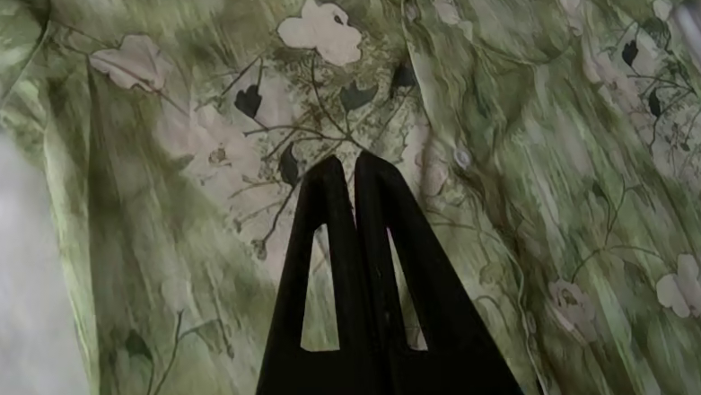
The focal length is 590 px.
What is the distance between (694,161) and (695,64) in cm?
8.5

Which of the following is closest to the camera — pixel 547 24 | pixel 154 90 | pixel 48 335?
pixel 48 335

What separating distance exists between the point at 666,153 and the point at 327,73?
0.269m

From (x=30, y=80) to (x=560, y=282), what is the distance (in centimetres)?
32.3

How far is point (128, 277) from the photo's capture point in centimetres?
26.1

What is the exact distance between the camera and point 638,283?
394 millimetres

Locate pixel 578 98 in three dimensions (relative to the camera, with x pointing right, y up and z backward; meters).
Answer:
(0.158, 0.069, -0.423)

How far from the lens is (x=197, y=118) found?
0.310m

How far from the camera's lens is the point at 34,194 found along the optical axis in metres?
0.262

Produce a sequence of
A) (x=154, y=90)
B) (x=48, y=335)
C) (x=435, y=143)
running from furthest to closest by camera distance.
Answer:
1. (x=435, y=143)
2. (x=154, y=90)
3. (x=48, y=335)

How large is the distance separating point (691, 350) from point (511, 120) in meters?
0.187

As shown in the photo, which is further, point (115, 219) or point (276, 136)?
point (276, 136)

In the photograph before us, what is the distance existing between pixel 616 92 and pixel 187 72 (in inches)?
12.60

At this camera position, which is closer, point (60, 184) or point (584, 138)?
point (60, 184)

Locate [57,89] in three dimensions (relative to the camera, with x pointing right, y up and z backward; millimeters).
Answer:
(-138, 51, -264)

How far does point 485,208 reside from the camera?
0.352 m

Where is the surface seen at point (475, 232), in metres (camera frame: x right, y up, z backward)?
(0.071, -0.020, -0.344)

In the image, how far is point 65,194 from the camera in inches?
9.88

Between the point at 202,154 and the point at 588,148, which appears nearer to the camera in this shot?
the point at 202,154

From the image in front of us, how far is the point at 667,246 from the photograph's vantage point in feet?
1.351

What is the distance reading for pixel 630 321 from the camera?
1.256ft

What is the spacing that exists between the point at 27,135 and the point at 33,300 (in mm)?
76

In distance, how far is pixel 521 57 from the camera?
16.48 inches
